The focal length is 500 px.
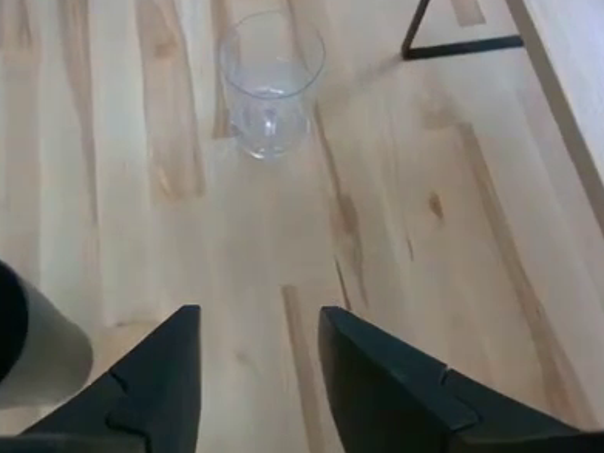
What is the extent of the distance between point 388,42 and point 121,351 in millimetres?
343

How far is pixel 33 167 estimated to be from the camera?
15.35 inches

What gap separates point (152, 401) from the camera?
2.45 inches

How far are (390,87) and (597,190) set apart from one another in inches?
8.83

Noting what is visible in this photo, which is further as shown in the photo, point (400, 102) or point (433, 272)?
point (400, 102)

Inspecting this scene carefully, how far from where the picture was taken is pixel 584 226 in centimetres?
40.8

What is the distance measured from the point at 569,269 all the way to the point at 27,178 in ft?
1.38

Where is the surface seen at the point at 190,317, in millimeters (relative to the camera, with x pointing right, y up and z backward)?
(-21, -17, -94)

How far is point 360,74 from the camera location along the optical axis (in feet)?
1.47

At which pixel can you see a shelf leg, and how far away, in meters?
(465,48), 0.465 meters

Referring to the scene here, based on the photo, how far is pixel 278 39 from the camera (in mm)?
456

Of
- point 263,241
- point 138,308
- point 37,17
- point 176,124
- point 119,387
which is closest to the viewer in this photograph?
point 119,387

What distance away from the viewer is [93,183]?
1.277 feet

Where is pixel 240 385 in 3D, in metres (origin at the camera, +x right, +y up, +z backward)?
(-0.043, -0.110, -0.342)

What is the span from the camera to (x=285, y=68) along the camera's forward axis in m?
0.44

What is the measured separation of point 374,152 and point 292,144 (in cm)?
6.6

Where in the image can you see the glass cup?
(272,79)

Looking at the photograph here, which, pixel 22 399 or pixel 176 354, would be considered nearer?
pixel 176 354

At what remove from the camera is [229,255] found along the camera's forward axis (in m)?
0.38
